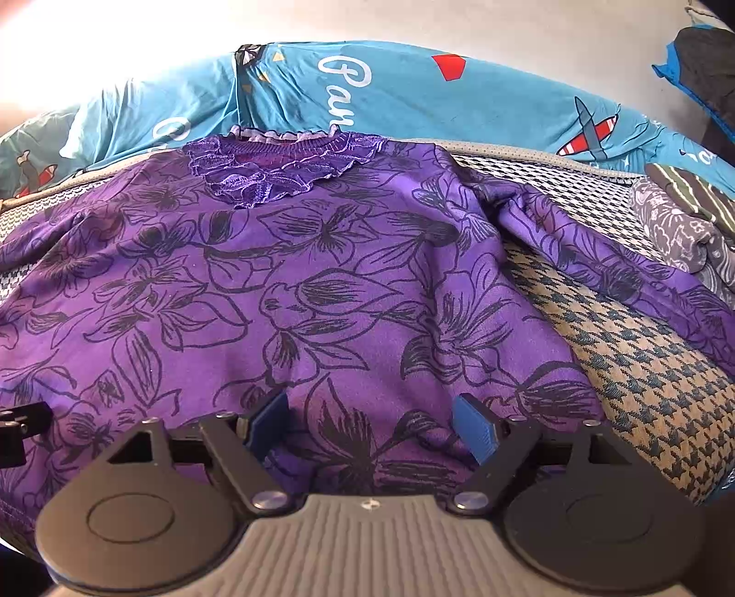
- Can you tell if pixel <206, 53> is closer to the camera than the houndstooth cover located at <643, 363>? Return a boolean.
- False
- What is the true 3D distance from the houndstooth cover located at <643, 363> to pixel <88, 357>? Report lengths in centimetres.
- distance from the houndstooth cover located at <643, 363> to pixel <88, 357> is roughly 37.4 centimetres
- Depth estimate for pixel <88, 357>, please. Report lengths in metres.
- From the viewpoint of this photo, pixel <88, 357> is 0.163 metres away.
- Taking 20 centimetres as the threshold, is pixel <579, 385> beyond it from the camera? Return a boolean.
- False
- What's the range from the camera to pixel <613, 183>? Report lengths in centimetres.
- Along the camera's viewing axis, pixel <613, 183> is 51.0 centimetres out.
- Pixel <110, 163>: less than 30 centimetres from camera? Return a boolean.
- False
